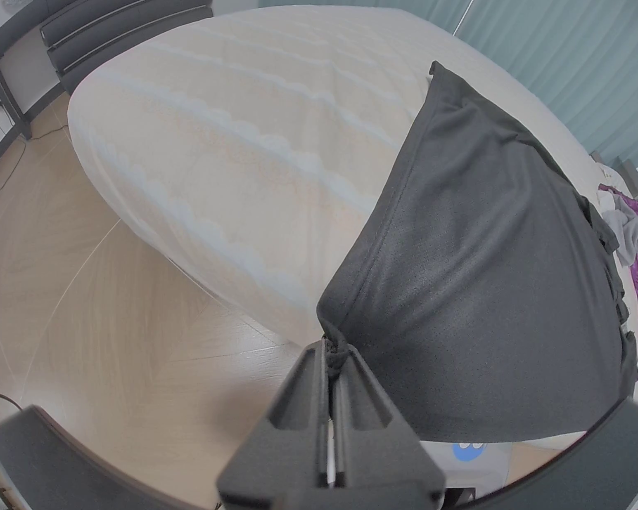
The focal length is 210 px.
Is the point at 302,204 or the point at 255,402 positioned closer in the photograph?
the point at 302,204

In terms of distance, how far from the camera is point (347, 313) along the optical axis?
0.118 m

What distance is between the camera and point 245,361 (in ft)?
1.496

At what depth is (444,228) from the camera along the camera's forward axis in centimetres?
13.7

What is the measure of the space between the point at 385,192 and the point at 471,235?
0.252 feet

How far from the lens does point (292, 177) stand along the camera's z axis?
5.29 inches

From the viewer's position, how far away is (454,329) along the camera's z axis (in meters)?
0.133

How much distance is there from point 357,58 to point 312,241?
280mm

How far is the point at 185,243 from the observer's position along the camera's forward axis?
133mm

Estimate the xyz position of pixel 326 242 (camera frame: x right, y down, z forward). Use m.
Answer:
(0.005, -0.007, 0.127)

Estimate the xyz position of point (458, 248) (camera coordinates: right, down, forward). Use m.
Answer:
(0.100, -0.003, 0.136)

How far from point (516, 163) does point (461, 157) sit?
4.86 inches

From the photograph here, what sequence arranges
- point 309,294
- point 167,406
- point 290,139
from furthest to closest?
point 167,406
point 290,139
point 309,294

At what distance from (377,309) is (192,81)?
26.1 cm

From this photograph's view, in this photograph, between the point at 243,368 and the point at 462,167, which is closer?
the point at 462,167

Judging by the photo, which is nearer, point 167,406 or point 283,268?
point 283,268

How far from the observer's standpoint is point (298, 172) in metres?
0.136

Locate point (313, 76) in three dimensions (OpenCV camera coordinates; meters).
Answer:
(-0.008, -0.186, 0.180)

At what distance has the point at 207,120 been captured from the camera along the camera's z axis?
13.9cm

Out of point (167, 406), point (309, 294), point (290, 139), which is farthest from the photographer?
point (167, 406)

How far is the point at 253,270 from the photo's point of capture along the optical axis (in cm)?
12.3

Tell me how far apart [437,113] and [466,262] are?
0.590 feet

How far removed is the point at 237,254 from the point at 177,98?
163mm
